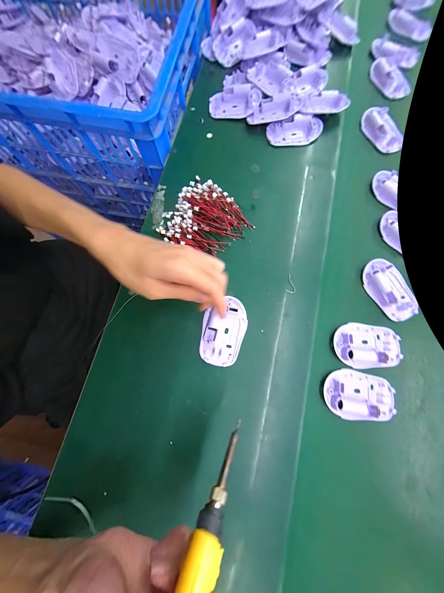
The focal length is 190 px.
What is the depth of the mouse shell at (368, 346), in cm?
27.1
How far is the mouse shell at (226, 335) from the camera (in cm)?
27.6
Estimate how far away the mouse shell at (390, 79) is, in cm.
38.2
